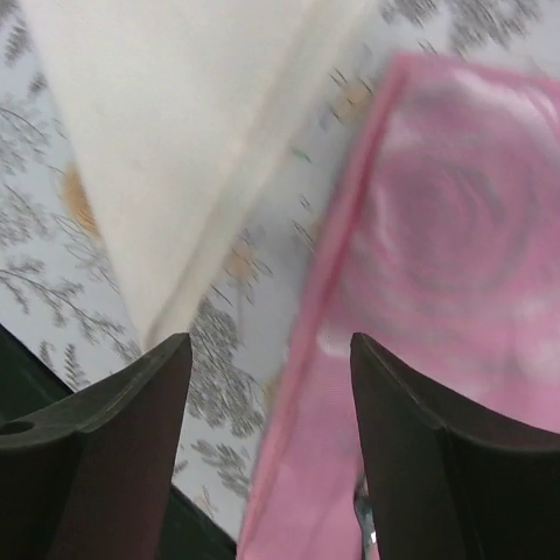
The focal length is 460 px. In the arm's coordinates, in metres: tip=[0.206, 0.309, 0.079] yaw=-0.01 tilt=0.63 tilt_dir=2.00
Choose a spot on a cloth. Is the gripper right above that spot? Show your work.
Cloth: pixel (183, 99)
Going straight down, the gripper lands at: (309, 292)
Gap right in the picture ~ -0.059 m
Gap up in the picture ~ 0.080 m
Picture right, in the arm's axes = (cos(yaw), sin(yaw)) = (cos(-0.01), sin(-0.01)) = (1.000, -0.010)
Picture up, in the arm's axes = (-sin(yaw), cos(yaw)) = (0.010, 1.000)
Move = gap right * picture right + gap up * picture up = -0.059 * (1.000, -0.010) + 0.080 * (0.010, 1.000) = (-0.058, 0.081) m
Target = tip + move = (0.206, 0.309) + (-0.058, 0.081) = (0.148, 0.390) m
Distance to move = sqrt((-0.058)**2 + 0.081**2) = 0.100 m
Lined up (within 0.02 m)? 0.100 >= 0.02, so no
